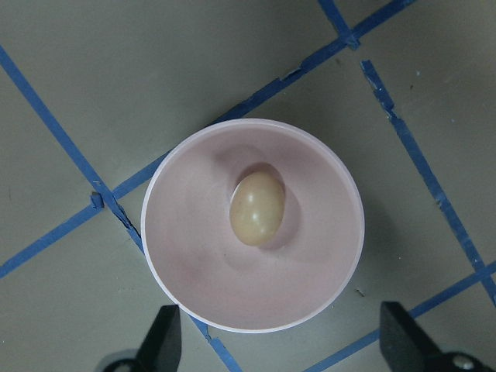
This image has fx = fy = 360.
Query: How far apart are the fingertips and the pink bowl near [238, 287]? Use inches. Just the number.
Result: 5.0
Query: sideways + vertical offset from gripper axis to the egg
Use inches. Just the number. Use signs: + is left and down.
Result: [+0.3, -1.4]
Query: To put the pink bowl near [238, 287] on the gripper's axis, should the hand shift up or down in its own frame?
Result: down
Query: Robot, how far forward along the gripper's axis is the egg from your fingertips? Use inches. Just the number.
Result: 4.3
